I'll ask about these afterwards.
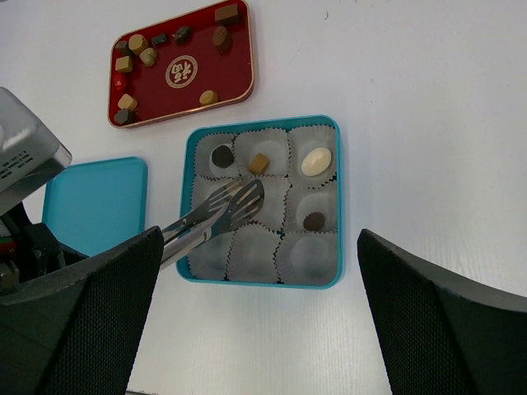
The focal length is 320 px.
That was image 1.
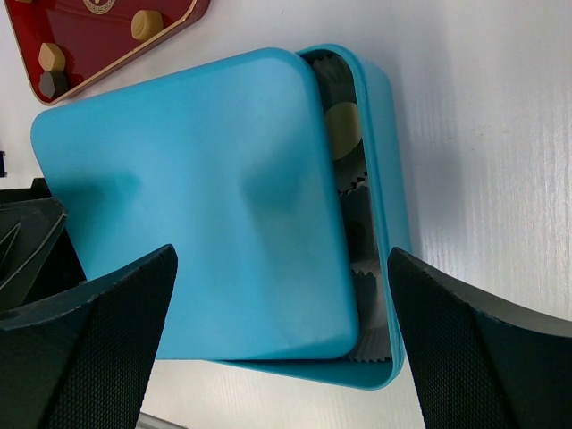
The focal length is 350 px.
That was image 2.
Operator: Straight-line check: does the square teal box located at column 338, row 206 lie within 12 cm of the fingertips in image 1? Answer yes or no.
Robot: no
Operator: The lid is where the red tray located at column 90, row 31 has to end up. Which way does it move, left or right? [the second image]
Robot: right
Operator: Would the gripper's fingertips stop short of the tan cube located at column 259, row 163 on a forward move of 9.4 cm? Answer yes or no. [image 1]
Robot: yes
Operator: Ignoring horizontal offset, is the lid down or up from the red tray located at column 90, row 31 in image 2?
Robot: down
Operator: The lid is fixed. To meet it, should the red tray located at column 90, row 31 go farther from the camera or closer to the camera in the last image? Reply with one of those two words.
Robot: closer
